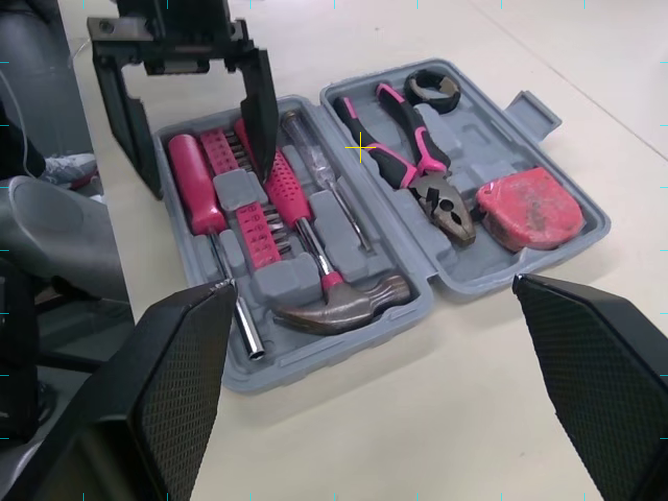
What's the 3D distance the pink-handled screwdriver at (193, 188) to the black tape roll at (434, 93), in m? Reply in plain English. 0.203 meters
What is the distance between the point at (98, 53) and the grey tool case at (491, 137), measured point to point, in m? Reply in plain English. About 0.255 meters apart.
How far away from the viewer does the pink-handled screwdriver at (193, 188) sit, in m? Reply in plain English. Roughly 0.258 meters.
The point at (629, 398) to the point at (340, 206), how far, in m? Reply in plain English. Roughly 0.211 meters in a straight line.
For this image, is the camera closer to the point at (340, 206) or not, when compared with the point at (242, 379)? no
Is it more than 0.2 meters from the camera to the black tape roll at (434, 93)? yes
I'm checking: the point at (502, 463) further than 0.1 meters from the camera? yes
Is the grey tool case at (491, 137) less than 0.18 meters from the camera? no
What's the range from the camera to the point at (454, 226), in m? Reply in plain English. The point at (454, 226) sits about 0.251 meters away.
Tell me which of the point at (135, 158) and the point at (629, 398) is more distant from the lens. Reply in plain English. The point at (135, 158) is further.
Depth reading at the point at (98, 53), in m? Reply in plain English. Its depth is about 0.202 meters.
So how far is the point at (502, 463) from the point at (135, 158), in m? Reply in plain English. It's about 0.245 meters.
